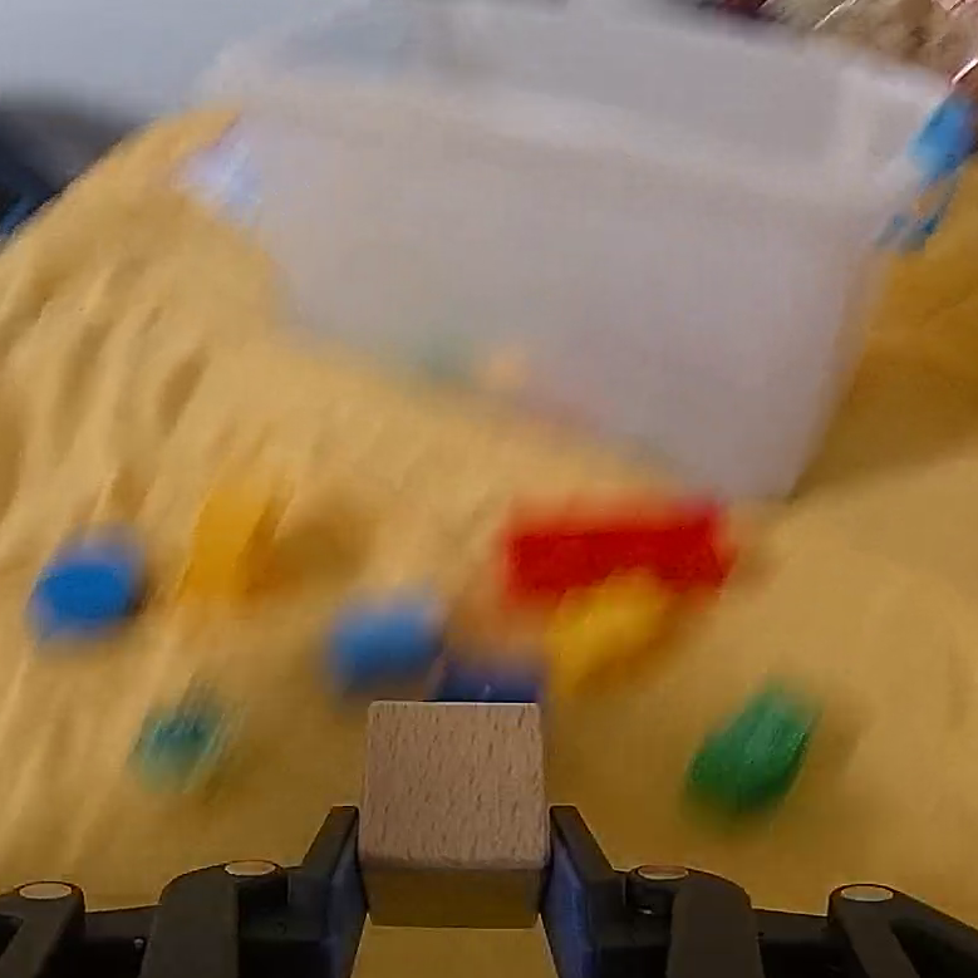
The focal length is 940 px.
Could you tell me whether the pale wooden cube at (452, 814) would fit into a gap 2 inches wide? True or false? True
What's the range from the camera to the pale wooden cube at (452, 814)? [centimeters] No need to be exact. About 13 centimeters
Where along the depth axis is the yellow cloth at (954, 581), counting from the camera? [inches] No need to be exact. About 12 inches
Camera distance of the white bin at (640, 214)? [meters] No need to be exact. About 0.27 meters
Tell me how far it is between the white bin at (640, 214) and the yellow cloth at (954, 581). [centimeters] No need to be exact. About 16 centimeters
